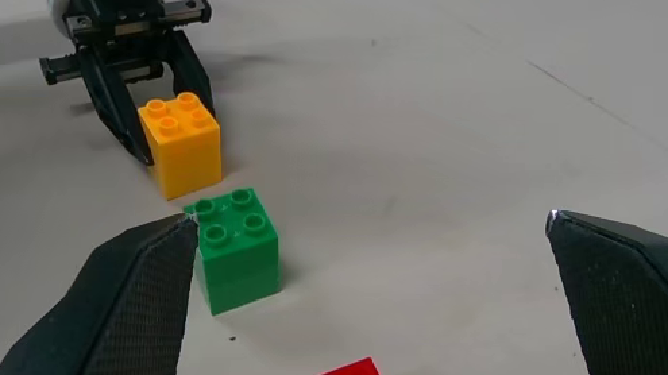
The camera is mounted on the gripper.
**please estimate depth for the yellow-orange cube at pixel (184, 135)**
24.7 cm, roughly.

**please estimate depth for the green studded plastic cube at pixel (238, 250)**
20.1 cm, roughly.

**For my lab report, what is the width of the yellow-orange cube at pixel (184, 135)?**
Around 3.1 cm across.

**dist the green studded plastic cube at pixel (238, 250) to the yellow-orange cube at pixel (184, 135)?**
Approximately 7.3 cm.

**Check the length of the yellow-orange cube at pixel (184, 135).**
It comes to about 4.6 cm.

